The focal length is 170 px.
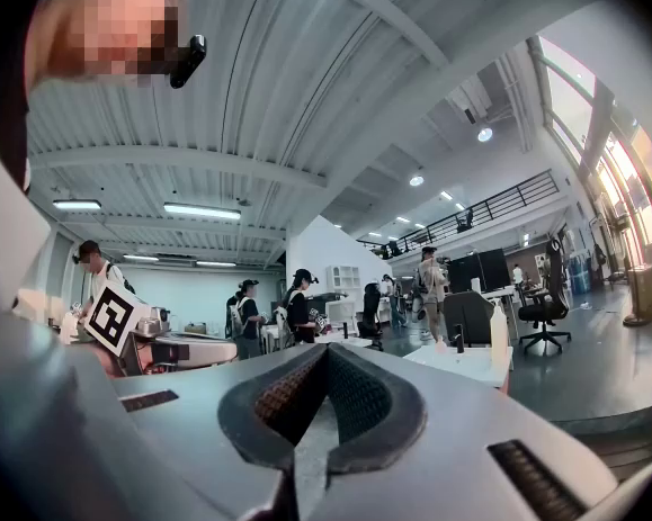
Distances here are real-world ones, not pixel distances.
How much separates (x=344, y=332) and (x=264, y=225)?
9.849 feet

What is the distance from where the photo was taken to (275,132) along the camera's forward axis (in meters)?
1.603

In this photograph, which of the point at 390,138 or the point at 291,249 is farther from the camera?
the point at 291,249

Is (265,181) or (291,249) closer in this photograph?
(265,181)

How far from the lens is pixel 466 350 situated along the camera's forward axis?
0.784 m

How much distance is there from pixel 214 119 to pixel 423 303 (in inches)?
139.81

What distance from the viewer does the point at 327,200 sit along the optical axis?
2.518m

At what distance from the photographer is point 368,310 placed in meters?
2.715

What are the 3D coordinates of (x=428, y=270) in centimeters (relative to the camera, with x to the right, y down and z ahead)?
(154.9, 15.3, 234.3)

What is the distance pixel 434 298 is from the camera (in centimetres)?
222.6

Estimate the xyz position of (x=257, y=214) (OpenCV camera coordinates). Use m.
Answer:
(-1.405, -0.946, 3.287)

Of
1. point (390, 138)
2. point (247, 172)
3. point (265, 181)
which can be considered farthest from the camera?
point (265, 181)

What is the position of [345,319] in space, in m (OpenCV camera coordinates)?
(0.277, 0.851, 2.386)

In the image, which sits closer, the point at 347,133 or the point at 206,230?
the point at 347,133

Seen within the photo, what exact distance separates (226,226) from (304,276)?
2.861 meters

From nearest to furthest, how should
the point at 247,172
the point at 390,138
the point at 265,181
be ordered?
the point at 390,138, the point at 247,172, the point at 265,181

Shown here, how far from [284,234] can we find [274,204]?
116.0 cm

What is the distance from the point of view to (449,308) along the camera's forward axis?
3.960ft

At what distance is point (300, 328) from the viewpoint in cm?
166.1

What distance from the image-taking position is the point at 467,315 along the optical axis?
1069 millimetres

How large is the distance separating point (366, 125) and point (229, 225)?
3.460 m

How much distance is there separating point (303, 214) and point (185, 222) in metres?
2.743

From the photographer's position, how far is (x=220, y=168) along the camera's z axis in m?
1.740
